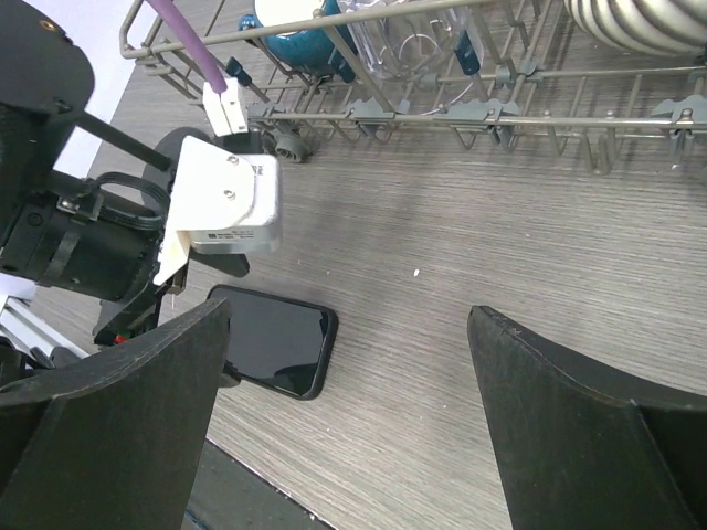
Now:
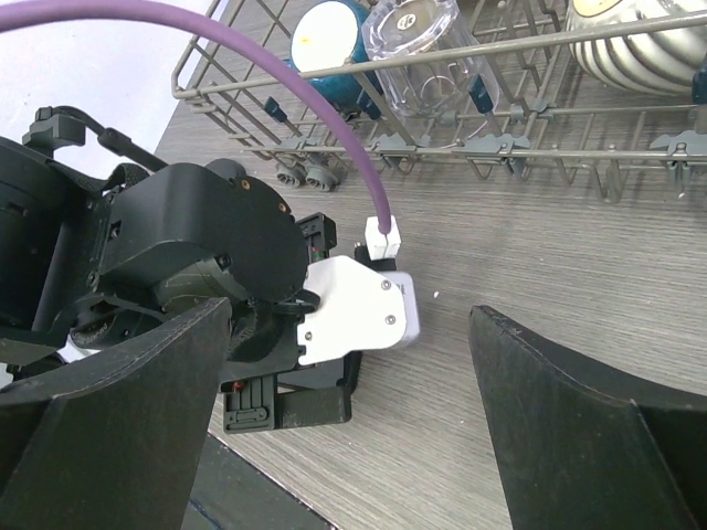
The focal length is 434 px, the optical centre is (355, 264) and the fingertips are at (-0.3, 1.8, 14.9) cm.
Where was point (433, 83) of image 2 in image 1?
[413, 42]
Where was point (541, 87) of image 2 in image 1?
[530, 47]
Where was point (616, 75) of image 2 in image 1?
[616, 32]
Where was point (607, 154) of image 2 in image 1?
[604, 121]
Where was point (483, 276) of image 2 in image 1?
[466, 253]
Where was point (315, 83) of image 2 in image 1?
[281, 41]
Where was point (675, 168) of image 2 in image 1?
[677, 137]
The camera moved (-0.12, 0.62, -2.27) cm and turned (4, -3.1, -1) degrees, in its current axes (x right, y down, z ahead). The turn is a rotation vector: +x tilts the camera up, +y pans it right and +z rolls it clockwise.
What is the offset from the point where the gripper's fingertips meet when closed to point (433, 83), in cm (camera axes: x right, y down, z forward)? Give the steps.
Match in image 1: (413, 42)
Lens distortion: small
Corrected for the turn = (413, 42) rotated by (-4, 3.1, 1) degrees = (438, 78)
Parallax in x = 438 - 433 = 5 px, too small to triangulate
Estimated depth: about 28.5 cm
Right of the camera = (x - centre x) * depth / focal length = (433 - 355) * 28.5 / 434 = 5.1 cm
Down from the camera = (y - centre y) * depth / focal length = (83 - 264) * 28.5 / 434 = -11.9 cm
Offset = (right, down, depth) - fingertips = (5.1, -11.9, 28.5) - (-0.3, 1.8, 14.9) = (5.4, -13.7, 13.6) cm
Between the fingers? no
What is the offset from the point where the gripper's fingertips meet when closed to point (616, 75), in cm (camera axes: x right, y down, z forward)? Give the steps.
Match in image 1: (616, 32)
Lens distortion: small
Corrected for the turn = (616, 32) rotated by (-4, 3.1, 1) degrees = (643, 67)
Parallax in x = 643 - 616 = 27 px
Pixels from centre = 643 - 355 = 288 px
Depth = (focal length * move right - pixels from centre * move ahead) / parallax = (434 * (-0.12) - 288 * (-2.27)) / 27 = (-52.08 - (-653.76)) / 27 = 601.68 / 27 = 22.3 cm
Right of the camera: about 13.6 cm
Down from the camera: about -9.8 cm
Offset = (right, down, depth) - fingertips = (13.6, -9.8, 22.3) - (-0.3, 1.8, 14.9) = (13.9, -11.6, 7.4) cm
Between the fingers? no
